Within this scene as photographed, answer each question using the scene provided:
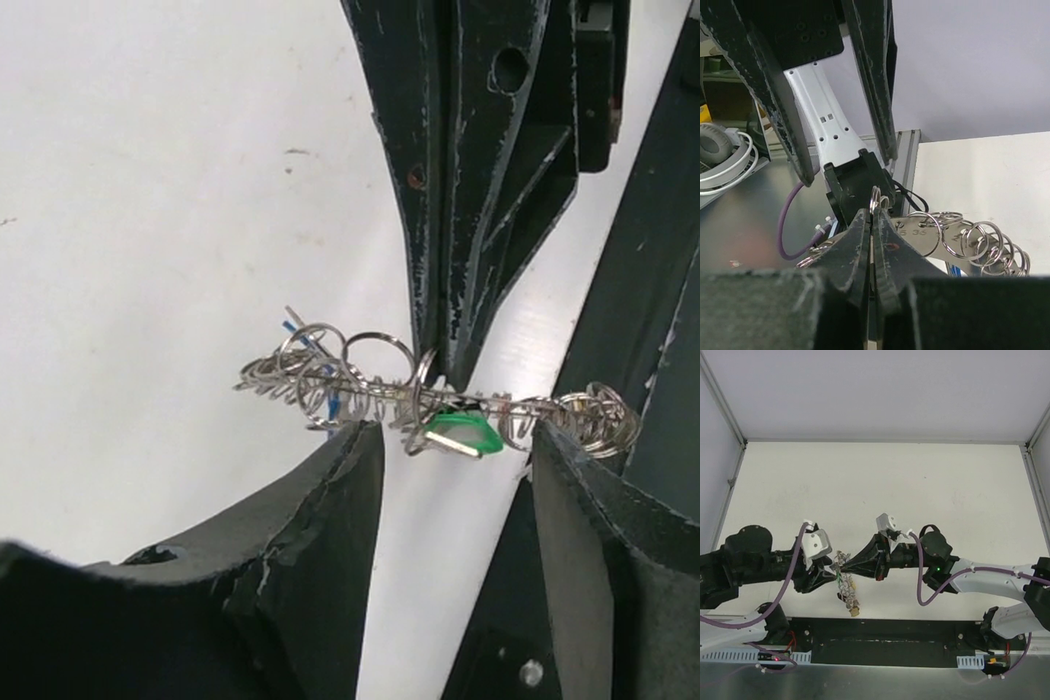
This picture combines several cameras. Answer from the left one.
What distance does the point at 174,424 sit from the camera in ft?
1.472

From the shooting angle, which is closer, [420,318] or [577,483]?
[577,483]

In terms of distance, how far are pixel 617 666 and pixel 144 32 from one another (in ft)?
1.843

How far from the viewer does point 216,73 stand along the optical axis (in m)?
0.500

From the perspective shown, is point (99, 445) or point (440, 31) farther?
point (99, 445)

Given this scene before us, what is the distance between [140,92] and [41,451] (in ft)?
0.882

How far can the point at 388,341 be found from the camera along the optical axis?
1.410ft

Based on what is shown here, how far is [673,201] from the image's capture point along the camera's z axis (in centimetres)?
42.3

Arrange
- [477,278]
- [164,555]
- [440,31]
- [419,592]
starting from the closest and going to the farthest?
[164,555], [440,31], [477,278], [419,592]

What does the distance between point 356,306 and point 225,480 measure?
0.472 ft

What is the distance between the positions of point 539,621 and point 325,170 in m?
0.342

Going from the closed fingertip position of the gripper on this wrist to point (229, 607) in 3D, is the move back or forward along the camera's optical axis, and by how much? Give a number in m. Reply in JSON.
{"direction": "back", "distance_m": 0.089}

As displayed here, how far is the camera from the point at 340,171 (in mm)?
467

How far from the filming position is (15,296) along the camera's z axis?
1.599ft

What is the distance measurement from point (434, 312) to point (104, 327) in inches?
14.43

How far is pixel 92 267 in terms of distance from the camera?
483 millimetres

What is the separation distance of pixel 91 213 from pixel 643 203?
398mm

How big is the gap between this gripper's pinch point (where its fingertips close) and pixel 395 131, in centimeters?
7.2

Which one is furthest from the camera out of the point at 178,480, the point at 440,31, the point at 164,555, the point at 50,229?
the point at 50,229

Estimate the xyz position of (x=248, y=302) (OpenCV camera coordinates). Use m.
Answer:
(-0.068, -0.033, 0.458)

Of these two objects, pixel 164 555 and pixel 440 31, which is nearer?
pixel 164 555

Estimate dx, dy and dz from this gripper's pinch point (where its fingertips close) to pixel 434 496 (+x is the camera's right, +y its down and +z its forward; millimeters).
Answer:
(31, 76, 263)

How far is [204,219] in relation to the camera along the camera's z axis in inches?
18.77

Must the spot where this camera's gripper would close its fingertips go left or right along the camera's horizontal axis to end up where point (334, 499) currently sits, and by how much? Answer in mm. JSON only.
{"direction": "left", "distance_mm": 27}

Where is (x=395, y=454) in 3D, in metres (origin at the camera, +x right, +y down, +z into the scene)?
(0.031, 0.069, 0.420)

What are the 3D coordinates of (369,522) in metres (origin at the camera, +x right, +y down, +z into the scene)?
(0.005, 0.037, 0.136)

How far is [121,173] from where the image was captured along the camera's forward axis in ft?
1.625
